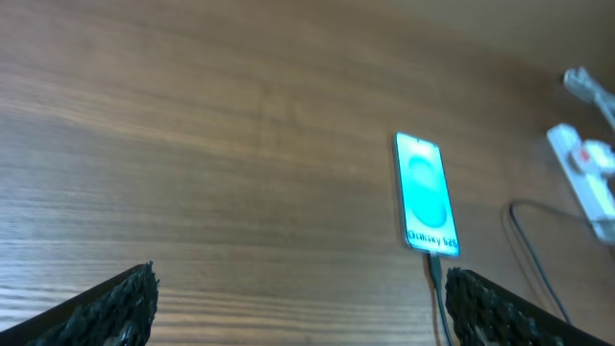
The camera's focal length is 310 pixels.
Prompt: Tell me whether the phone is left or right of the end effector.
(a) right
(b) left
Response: (a) right

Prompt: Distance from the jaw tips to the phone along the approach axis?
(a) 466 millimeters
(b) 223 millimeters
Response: (b) 223 millimeters

